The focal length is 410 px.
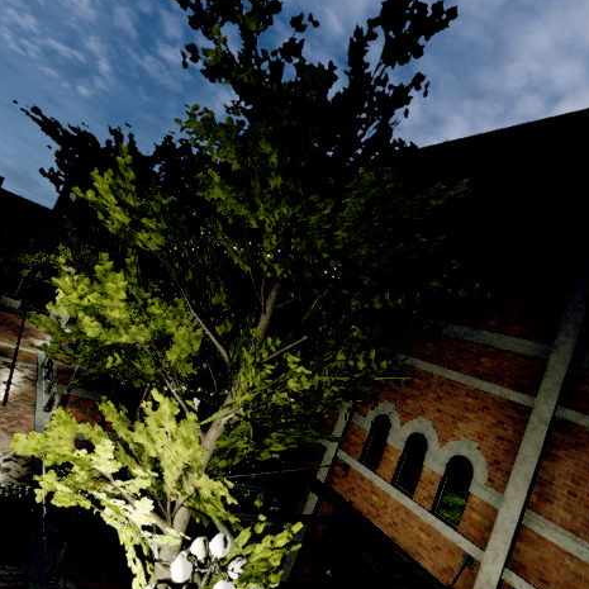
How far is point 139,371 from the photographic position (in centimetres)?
600

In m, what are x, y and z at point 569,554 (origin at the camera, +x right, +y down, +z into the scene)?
(3.74, 3.53, 5.40)

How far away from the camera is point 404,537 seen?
732 centimetres

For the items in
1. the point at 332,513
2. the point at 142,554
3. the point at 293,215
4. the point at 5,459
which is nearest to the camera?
the point at 293,215

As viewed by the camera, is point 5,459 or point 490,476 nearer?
point 490,476

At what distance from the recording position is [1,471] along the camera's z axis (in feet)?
36.9

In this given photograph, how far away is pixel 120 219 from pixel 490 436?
6595 millimetres

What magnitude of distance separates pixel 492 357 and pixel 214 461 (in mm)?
5491

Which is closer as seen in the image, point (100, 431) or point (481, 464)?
point (100, 431)

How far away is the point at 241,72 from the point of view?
14.0ft

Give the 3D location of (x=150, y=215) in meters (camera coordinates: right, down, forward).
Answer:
(-2.35, -1.28, 6.70)

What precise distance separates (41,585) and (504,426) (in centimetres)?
913

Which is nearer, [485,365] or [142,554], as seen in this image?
[485,365]

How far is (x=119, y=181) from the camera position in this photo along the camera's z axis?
4.96 m

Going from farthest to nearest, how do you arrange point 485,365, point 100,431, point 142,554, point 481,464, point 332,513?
point 142,554 > point 332,513 > point 485,365 > point 481,464 > point 100,431

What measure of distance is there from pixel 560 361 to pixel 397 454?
11.6ft

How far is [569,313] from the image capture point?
6368 millimetres

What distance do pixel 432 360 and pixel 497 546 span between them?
131 inches

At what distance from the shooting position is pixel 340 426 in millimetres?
9369

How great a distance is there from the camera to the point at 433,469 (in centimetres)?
734

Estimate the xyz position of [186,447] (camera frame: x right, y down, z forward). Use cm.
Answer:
(-137, 197, 521)

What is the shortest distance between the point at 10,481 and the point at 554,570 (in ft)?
41.0

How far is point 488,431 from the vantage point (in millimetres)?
6838
